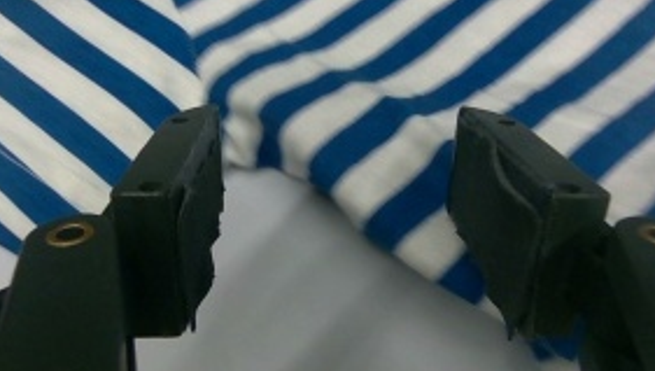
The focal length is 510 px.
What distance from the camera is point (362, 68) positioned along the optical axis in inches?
5.37

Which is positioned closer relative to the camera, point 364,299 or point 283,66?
point 364,299

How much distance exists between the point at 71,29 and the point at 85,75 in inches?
0.73

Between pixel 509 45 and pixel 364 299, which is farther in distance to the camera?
pixel 509 45

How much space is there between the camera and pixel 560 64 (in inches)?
5.35

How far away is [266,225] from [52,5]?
98 millimetres

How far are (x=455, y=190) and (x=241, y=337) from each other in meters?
0.056

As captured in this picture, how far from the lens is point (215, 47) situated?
140 millimetres

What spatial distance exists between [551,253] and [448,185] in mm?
43

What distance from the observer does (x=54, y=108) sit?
134mm

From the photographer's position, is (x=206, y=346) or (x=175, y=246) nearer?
(x=175, y=246)

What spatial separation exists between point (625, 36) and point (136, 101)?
134 millimetres

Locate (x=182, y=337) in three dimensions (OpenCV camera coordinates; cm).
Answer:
(-3.2, 3.3, 11.1)

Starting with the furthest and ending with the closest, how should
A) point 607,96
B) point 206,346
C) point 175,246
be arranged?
point 607,96, point 206,346, point 175,246

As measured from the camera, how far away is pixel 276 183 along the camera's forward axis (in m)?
0.125

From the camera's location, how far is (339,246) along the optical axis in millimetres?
119

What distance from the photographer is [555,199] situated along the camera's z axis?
0.076 m

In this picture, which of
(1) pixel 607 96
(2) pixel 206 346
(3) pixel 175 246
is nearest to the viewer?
(3) pixel 175 246

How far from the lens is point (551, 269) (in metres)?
0.080

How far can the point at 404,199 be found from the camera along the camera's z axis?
0.121m

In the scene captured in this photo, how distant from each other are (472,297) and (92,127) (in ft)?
0.341

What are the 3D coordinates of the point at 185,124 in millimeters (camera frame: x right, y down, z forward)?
(-28, -12, 98)

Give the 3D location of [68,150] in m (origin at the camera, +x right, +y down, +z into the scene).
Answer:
(-0.068, -0.009, 0.129)
